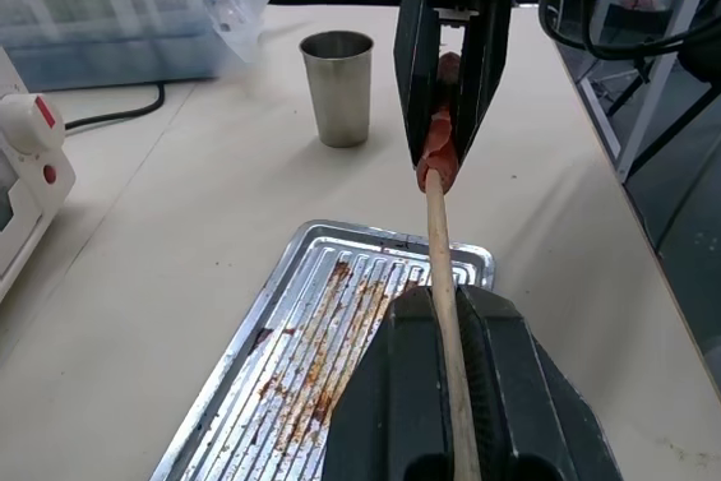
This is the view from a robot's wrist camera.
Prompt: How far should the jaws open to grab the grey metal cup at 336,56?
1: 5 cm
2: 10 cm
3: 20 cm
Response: 1

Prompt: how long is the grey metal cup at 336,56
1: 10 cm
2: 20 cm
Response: 1

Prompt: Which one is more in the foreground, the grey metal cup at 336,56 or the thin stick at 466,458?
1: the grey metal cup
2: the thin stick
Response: 2

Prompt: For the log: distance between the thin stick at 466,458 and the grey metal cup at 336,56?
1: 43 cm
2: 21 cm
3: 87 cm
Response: 1

